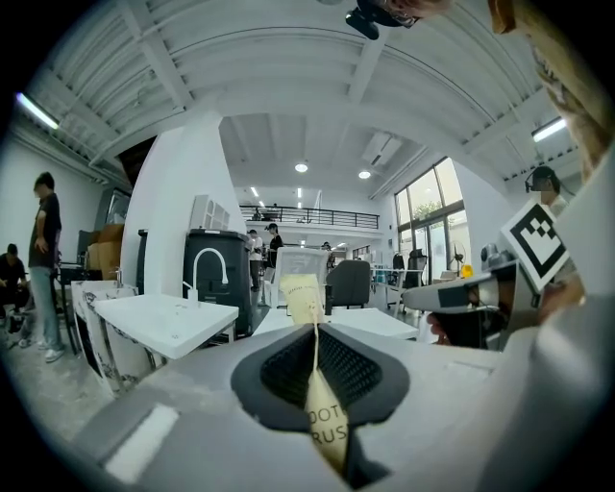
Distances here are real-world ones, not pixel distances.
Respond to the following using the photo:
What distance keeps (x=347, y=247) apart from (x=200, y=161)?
246.26 inches

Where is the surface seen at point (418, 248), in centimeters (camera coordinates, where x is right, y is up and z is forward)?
(381.5, -1.6, 438.9)

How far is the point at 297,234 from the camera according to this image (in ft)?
20.11

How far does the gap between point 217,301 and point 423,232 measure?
5711 mm

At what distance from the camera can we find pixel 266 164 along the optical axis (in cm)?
558.7

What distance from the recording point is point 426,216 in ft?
13.28

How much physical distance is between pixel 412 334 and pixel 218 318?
33.67 inches

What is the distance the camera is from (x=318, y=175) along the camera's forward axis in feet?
19.55

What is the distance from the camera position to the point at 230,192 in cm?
338.9

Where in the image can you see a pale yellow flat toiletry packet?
(314,399)

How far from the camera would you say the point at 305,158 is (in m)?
5.34

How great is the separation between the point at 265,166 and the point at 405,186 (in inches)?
233.24

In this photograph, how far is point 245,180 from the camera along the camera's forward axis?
5668 millimetres

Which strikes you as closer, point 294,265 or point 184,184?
point 294,265

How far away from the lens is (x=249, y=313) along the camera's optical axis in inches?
48.77

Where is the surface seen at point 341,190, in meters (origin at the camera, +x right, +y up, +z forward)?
(1.471, 2.633, 6.316)

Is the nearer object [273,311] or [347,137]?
[273,311]

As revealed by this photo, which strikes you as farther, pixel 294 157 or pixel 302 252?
pixel 294 157
